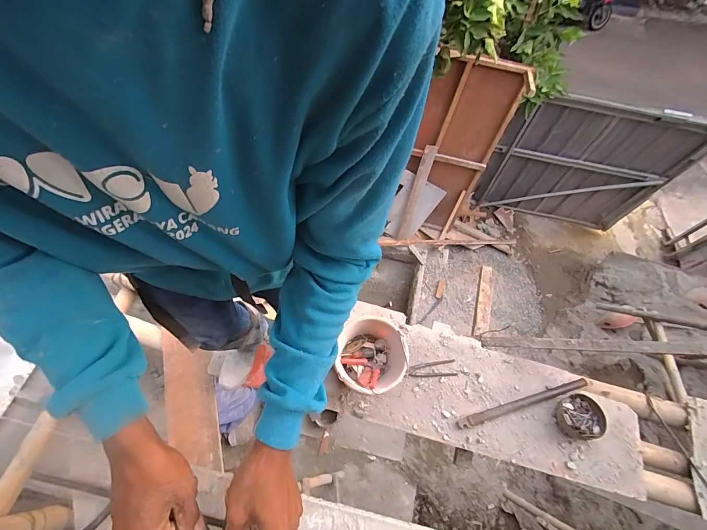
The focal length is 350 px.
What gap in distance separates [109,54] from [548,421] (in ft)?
4.622

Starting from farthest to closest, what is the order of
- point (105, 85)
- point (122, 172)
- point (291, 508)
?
point (291, 508), point (122, 172), point (105, 85)

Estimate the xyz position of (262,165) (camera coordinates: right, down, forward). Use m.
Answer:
(-0.060, -0.066, 0.231)

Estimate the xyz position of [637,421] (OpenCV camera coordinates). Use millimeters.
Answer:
(970, 533, 1189)

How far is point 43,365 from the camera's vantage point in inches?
12.01

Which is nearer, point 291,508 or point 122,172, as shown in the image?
point 122,172

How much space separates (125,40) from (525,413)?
137.9 cm

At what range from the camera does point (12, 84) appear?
153 millimetres

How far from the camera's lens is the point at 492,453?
1137 millimetres

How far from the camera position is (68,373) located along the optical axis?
307mm

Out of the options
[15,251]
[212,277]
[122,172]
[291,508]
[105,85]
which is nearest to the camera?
[105,85]

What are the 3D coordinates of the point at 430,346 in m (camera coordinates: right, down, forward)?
(0.282, 0.299, 1.275)

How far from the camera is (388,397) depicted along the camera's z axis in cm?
120.5

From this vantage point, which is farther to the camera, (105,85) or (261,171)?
(261,171)

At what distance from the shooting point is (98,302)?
332 millimetres

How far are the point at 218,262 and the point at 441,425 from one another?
1066mm

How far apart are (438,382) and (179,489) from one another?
1.022 metres

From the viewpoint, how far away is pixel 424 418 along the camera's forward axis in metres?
1.172

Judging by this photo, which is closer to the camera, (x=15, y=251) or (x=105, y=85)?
(x=105, y=85)

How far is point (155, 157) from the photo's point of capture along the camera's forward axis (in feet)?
0.671

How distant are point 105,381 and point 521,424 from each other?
49.01 inches

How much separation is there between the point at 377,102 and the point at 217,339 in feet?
2.339

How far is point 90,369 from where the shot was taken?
316 millimetres
